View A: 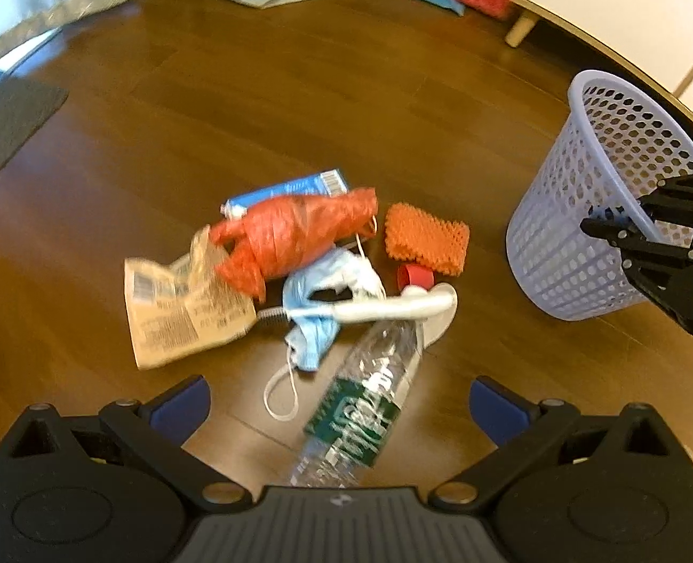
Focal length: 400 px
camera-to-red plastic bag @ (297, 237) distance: 0.338 meters
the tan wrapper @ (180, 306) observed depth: 0.316 meters
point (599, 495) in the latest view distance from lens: 0.053 meters
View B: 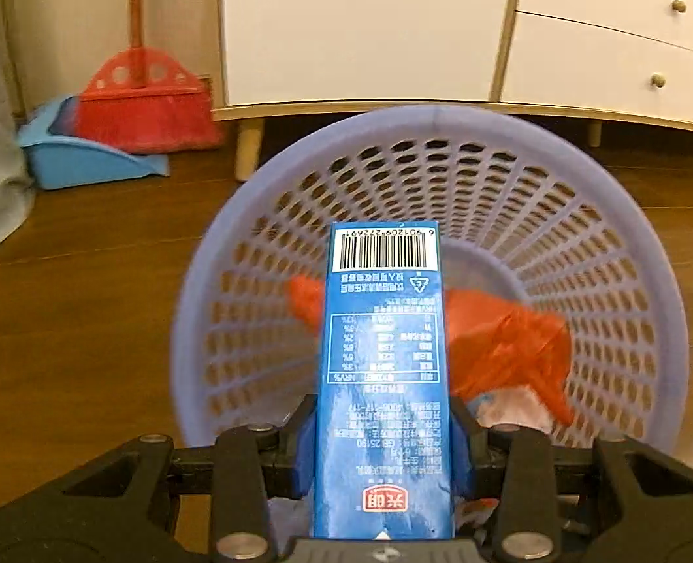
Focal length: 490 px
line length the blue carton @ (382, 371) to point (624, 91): 0.762 meters
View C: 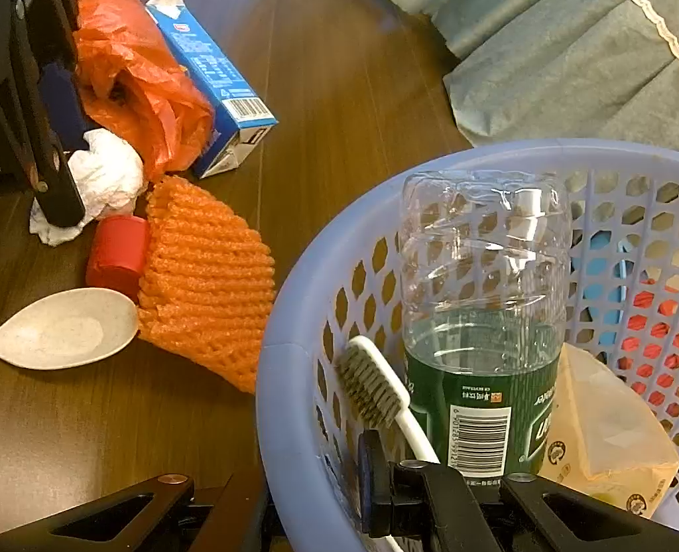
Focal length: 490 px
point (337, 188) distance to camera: 0.426 meters
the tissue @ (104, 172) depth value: 0.215 meters
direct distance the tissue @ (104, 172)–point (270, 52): 0.321 meters
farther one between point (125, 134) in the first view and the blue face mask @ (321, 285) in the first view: point (125, 134) in the first view
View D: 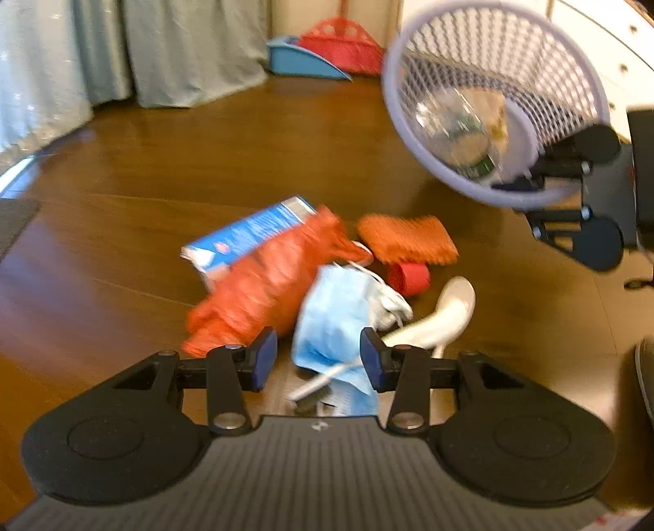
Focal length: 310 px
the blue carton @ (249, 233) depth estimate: 0.264 meters
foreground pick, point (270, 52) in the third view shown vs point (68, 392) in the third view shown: point (68, 392) in the third view shown
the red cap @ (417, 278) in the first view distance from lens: 0.391 meters
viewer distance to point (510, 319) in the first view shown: 0.427 meters
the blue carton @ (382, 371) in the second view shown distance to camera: 0.128 meters
